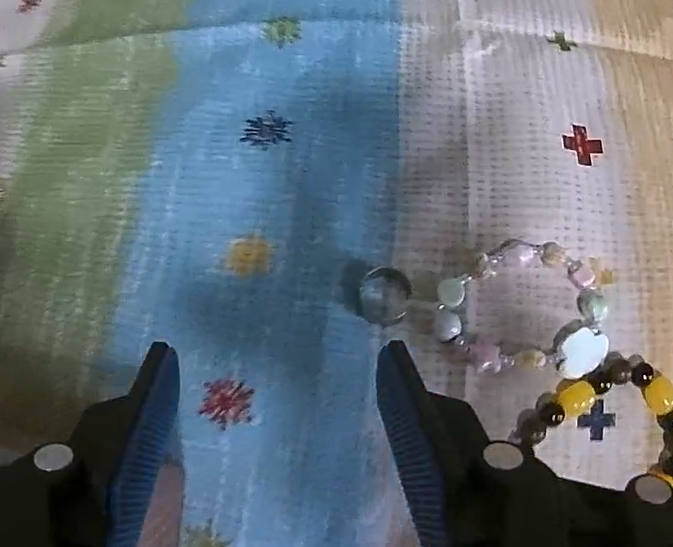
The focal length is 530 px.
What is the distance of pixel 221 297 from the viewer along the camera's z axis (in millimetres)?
213

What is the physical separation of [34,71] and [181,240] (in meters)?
0.16

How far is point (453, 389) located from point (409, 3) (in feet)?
0.62

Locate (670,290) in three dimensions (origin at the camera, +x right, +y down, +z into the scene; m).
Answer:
(0.144, 0.010, 0.193)

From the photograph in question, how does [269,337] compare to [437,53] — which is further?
[437,53]

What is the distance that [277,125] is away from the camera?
235 mm

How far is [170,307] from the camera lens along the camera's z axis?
0.21 m

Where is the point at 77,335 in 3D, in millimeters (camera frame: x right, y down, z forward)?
(-116, 30, 217)

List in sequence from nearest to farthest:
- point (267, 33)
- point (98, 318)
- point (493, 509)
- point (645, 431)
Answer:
point (493, 509) < point (645, 431) < point (98, 318) < point (267, 33)

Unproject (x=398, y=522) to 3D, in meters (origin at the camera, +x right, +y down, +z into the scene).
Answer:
(0.024, 0.092, 0.178)

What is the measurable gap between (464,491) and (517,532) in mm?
14

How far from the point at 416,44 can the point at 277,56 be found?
7.0cm

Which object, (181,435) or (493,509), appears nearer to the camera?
(493,509)

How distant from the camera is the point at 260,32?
25.0 cm

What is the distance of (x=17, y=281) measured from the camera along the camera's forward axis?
0.751 ft

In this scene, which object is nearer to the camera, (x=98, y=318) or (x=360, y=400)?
(x=360, y=400)

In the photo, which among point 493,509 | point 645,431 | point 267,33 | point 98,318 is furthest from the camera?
point 267,33

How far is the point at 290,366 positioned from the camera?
7.91 inches

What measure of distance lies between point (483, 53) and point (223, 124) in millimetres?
131

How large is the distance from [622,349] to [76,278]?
0.794 ft

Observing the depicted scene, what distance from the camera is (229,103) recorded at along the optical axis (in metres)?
0.24

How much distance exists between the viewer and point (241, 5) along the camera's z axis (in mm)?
258

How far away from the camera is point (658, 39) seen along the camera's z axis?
22.7 centimetres
